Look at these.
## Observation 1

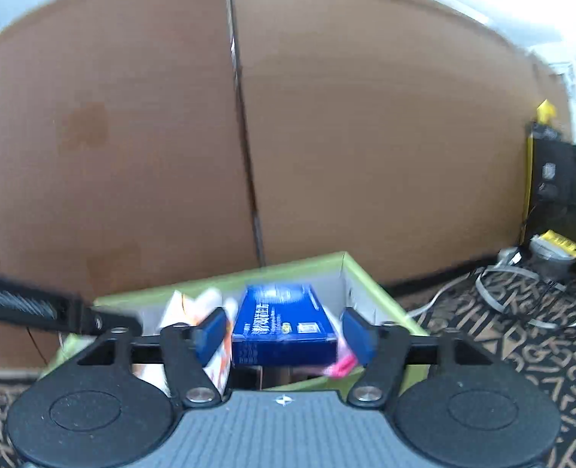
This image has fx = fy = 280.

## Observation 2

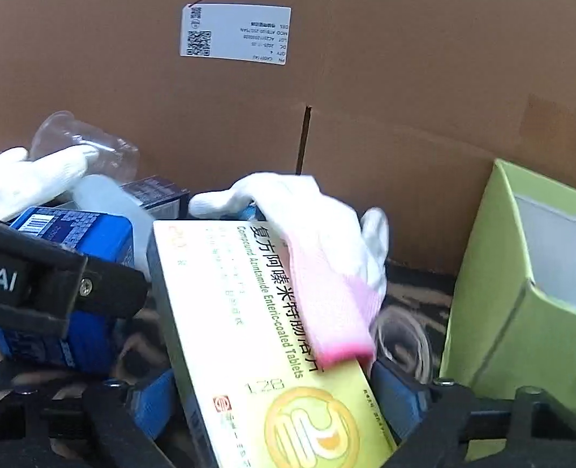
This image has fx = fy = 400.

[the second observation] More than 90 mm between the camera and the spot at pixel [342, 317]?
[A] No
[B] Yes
B
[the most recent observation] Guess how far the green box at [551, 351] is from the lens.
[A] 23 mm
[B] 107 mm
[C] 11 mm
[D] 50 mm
B
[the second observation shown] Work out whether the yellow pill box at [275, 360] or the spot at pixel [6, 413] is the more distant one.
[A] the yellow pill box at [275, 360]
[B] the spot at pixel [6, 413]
A
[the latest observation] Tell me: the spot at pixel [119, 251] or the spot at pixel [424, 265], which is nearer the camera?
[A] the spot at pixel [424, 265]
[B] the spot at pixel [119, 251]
B
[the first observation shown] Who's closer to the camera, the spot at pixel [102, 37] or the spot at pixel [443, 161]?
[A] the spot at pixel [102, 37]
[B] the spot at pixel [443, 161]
A
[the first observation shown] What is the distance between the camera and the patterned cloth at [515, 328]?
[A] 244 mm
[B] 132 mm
A
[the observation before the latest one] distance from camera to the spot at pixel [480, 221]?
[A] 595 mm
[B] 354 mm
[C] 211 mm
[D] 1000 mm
B
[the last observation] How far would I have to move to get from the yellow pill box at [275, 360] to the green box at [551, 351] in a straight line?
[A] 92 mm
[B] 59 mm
A
